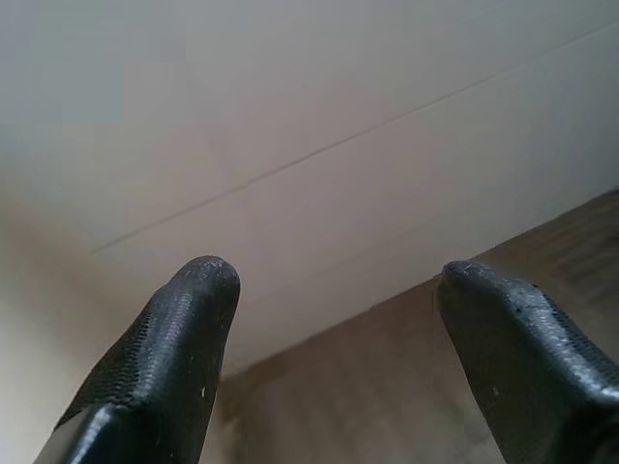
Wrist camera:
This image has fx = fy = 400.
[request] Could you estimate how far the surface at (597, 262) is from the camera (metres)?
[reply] about 0.801 metres
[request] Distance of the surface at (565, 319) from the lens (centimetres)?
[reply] about 6.7 centimetres
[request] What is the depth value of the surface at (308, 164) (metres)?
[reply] about 0.485 metres
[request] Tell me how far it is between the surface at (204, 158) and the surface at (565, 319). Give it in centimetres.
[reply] about 40.4 centimetres
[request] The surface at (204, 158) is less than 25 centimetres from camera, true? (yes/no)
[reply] no
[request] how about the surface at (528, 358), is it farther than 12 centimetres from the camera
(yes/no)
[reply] no
